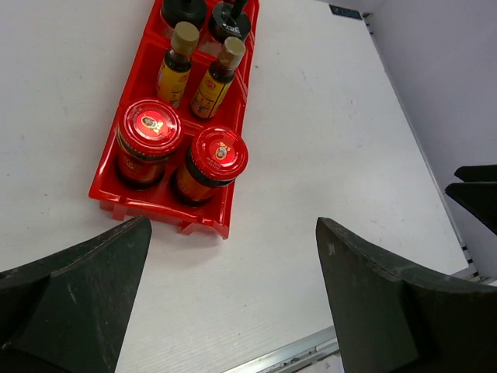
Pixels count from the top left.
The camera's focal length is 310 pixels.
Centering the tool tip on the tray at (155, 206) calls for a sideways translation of 0.094 metres to the left.
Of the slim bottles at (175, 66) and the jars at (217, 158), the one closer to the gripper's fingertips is the jars.
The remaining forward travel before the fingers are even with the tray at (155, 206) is 0.122 metres.
